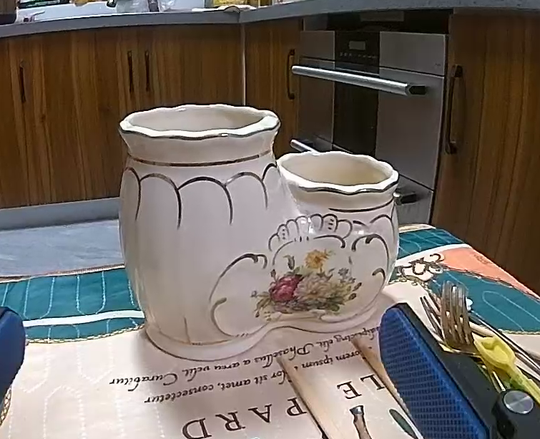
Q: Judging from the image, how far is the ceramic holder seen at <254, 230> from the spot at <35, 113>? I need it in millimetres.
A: Estimated: 1475 millimeters.
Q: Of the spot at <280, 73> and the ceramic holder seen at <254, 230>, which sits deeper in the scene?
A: I'd go with the spot at <280, 73>.
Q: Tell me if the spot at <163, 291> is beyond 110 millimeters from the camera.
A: Yes
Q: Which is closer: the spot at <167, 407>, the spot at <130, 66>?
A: The spot at <167, 407>, by the look of it.
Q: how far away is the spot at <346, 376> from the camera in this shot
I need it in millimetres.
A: 236 millimeters or so.
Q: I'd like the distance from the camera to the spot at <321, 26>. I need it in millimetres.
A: I'd estimate 1094 millimeters.
